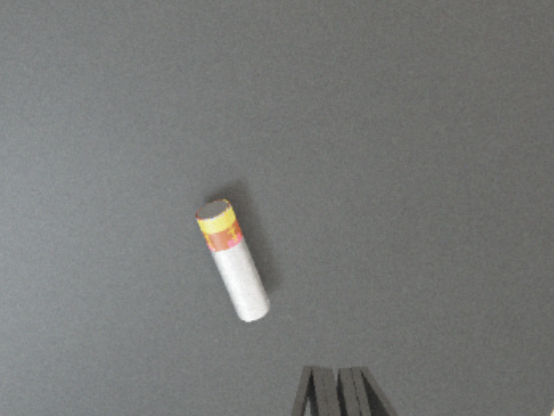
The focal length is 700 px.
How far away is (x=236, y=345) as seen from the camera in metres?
0.400

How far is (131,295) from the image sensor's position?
1.250 ft

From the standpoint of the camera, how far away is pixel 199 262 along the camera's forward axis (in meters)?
0.372

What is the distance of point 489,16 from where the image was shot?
0.315 m

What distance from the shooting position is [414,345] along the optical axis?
0.403 meters

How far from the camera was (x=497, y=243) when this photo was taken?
0.373 m

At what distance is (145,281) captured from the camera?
37.7 cm

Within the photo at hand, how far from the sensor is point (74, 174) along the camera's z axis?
34.4cm
